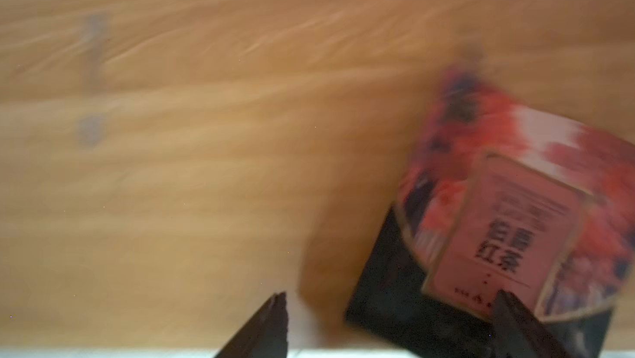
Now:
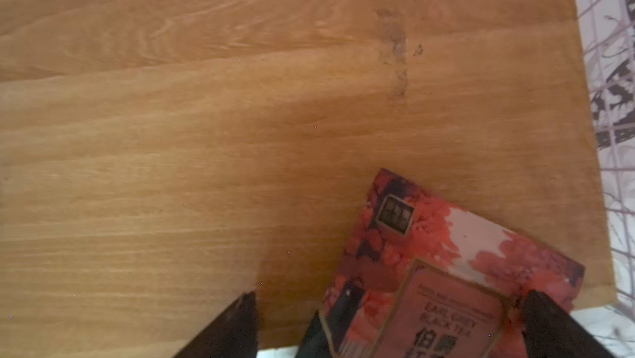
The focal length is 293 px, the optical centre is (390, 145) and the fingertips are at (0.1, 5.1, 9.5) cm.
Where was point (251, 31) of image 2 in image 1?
[334, 48]
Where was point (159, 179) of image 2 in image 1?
[247, 184]
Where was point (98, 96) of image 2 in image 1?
[199, 106]
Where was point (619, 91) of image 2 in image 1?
out of view
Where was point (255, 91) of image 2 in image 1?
[334, 106]
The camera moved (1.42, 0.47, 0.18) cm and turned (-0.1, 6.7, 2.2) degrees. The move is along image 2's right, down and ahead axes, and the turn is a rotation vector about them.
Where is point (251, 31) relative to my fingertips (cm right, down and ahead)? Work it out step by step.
Match in image 1: (334, 48)
Lens distortion: small
With the camera's turn undone = (334, 48) rotated by (0.1, -6.7, -2.2) degrees = (294, 47)
Parallax in x = 294 - 251 = 43 px
Pixels from centre = 294 - 390 = -96 px
Depth = (focal length * move right - pixels from centre * move ahead) / parallax = (293 * 1.42 - (-96) * 0.18) / 43 = (416.06 - (-17.28)) / 43 = 433.34 / 43 = 10.1 cm
Right of the camera ≈ -4.8 cm
Down from the camera ≈ -3.6 cm
Offset = (right, down, depth) - fingertips = (-4.8, -3.6, 10.1) - (0.1, 5.1, 9.5) = (-4.9, -8.7, 0.6) cm
Between the fingers? no
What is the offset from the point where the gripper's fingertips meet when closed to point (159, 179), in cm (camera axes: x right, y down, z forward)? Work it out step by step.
Match in image 1: (247, 184)
Lens distortion: small
With the camera's turn undone = (247, 184) rotated by (0.1, -6.7, -2.2) degrees = (204, 193)
Parallax in x = 204 - 159 = 45 px
Pixels from centre = 204 - 390 = -186 px
Depth = (focal length * move right - pixels from centre * move ahead) / parallax = (293 * 1.42 - (-186) * 0.18) / 45 = (416.06 - (-33.48)) / 45 = 449.54 / 45 = 10.0 cm
Right of the camera = (x - centre x) * depth / focal length = (159 - 390) * 10.0 / 293 = -7.9 cm
Down from the camera = (y - centre y) * depth / focal length = (179 - 145) * 10.0 / 293 = 1.2 cm
Offset = (right, down, depth) - fingertips = (-7.9, 1.2, 10.0) - (0.1, 5.1, 9.5) = (-8.0, -3.9, 0.5) cm
Between the fingers? no
